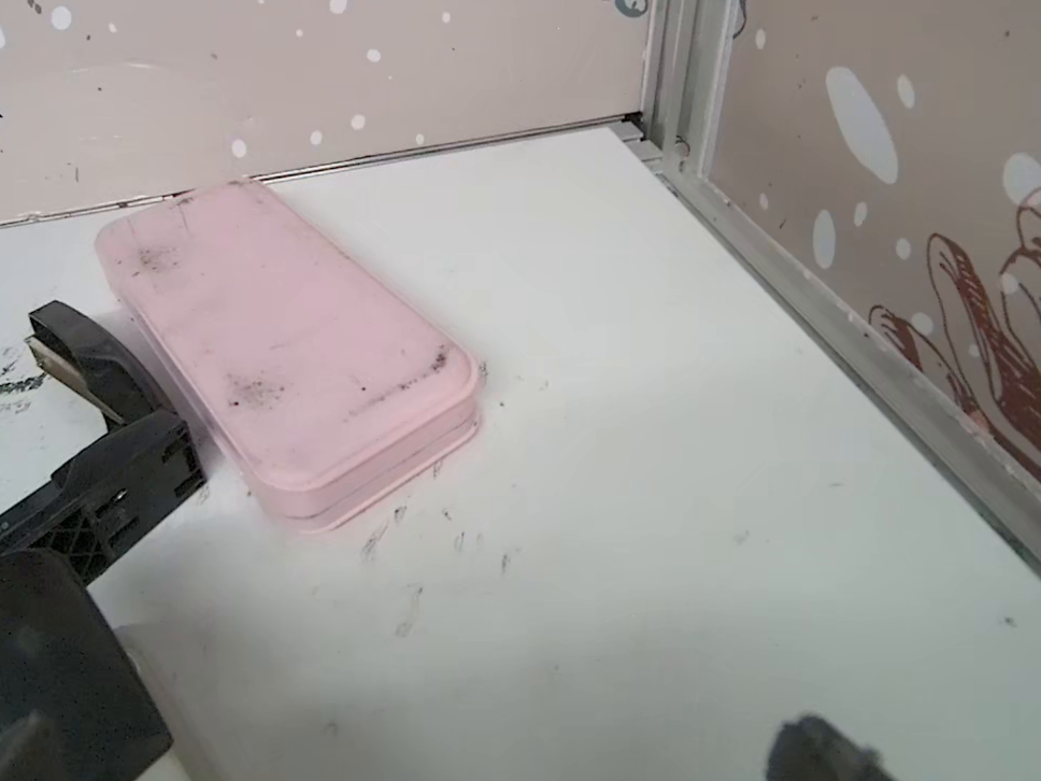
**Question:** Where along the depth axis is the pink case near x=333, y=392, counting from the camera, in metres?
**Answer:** 0.252

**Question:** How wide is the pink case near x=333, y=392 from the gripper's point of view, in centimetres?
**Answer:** 8.6

